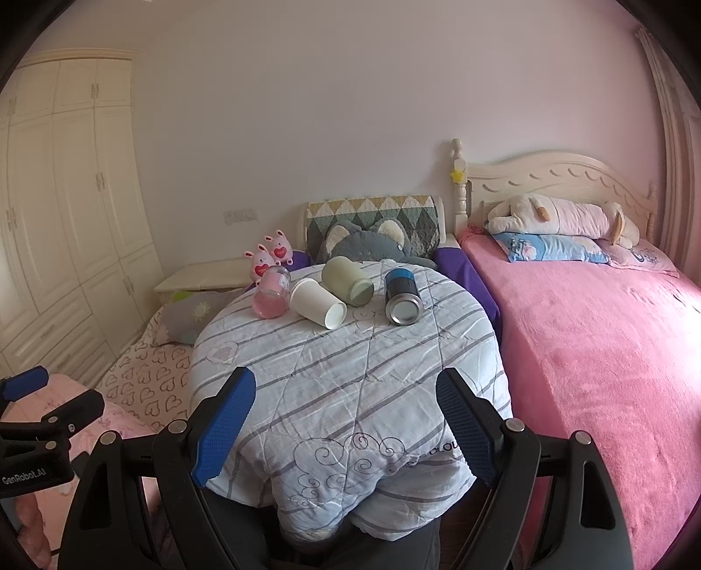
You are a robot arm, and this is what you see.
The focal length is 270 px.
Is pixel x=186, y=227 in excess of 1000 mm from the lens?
yes
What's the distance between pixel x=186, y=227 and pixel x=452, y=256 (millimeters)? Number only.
1766
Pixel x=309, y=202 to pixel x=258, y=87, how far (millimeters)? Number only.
817
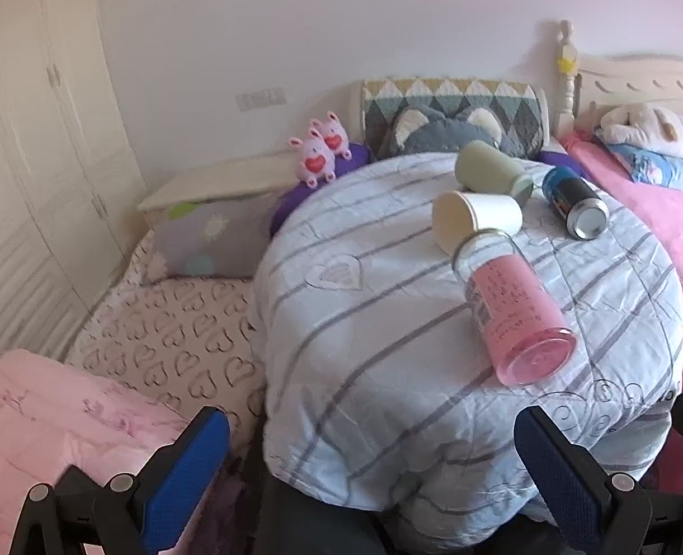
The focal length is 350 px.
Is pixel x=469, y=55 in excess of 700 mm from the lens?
yes
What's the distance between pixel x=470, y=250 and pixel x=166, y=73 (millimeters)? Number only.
1843
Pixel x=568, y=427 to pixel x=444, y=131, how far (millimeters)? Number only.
1012
